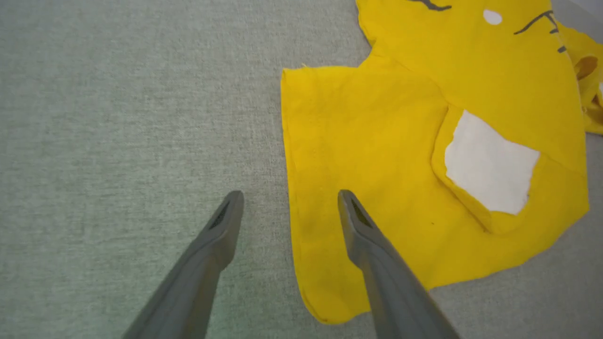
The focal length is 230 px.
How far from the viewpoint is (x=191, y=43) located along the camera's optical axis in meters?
0.142

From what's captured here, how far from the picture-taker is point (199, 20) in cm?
15.1

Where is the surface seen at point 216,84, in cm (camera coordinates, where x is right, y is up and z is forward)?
(-4.7, 4.5, 13.3)

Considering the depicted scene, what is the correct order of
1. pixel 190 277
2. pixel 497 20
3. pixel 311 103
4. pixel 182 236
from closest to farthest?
pixel 190 277 < pixel 182 236 < pixel 311 103 < pixel 497 20

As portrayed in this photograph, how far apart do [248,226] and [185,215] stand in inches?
1.15

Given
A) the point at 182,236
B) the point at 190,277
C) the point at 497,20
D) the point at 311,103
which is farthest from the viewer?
the point at 497,20

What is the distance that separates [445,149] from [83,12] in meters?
0.242

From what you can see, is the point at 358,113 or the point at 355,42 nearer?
the point at 358,113

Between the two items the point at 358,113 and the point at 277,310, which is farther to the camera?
the point at 358,113

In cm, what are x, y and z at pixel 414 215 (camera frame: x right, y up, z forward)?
(6.2, -2.8, 12.7)

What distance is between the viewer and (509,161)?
147mm

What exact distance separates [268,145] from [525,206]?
160 millimetres

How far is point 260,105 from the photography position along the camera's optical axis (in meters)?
0.133

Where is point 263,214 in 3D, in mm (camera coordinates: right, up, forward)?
(-18, -25, 114)

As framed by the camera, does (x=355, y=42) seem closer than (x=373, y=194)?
No

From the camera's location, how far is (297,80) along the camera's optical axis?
130 millimetres

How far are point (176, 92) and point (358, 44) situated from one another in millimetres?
125

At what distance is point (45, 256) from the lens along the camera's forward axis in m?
0.094

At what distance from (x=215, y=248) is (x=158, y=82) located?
0.104 metres

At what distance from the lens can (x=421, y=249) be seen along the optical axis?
0.400ft

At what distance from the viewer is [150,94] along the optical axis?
0.124 meters

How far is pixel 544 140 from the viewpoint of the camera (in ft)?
0.512

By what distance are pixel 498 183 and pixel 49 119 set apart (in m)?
0.250
